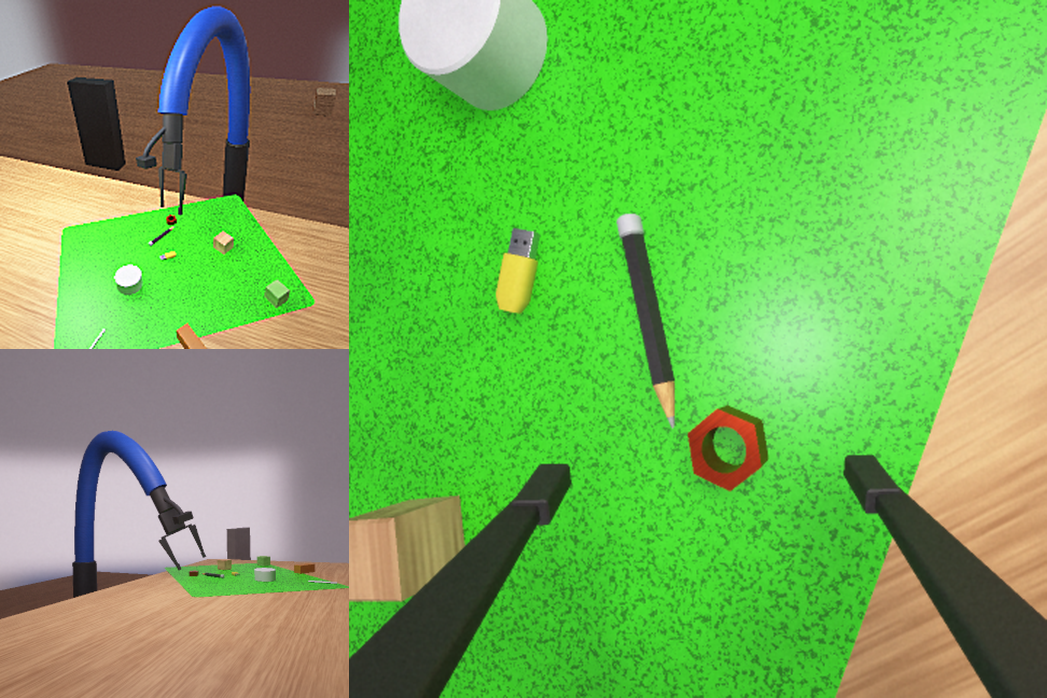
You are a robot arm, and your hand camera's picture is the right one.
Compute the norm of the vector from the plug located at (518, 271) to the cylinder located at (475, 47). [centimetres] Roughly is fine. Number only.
9

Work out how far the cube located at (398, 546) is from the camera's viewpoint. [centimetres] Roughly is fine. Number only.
18

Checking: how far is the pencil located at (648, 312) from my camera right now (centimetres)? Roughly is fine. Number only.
17

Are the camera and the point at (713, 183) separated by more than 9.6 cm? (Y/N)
Y

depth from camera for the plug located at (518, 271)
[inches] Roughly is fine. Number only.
8

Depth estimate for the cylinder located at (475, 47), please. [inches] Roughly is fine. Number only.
7

